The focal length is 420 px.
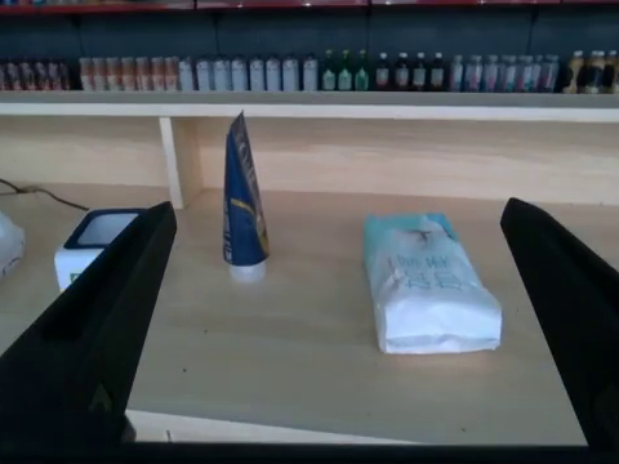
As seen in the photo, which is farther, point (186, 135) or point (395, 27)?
point (395, 27)

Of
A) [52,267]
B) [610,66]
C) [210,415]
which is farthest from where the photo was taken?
[610,66]

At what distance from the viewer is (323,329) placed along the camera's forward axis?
38.4 cm

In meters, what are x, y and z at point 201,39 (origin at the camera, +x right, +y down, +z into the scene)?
(-0.568, -1.018, 2.212)

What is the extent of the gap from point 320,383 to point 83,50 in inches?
103.57

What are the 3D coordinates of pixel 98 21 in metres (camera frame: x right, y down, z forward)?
(-1.132, -1.133, 2.246)

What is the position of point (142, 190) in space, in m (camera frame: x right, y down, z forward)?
(-0.283, -0.071, 0.712)

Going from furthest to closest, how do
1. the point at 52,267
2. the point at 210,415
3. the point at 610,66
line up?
the point at 610,66 → the point at 52,267 → the point at 210,415

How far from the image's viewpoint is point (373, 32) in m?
2.04

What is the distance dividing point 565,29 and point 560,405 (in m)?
2.12

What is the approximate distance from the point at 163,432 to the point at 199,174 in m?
0.46

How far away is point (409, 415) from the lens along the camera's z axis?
30.1 centimetres

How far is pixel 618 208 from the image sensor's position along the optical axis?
61.6 centimetres

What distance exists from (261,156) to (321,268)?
10.53 inches

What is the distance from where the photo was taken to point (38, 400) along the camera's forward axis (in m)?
0.06

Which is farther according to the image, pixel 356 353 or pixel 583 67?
pixel 583 67

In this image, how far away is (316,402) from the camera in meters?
0.31

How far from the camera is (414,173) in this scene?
655mm

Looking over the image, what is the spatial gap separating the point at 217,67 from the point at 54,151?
152.3 centimetres

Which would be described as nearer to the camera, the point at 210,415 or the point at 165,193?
the point at 210,415

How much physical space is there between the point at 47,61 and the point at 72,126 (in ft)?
6.20

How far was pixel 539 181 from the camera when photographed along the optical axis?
2.071 ft

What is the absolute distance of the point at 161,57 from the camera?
229.2 cm
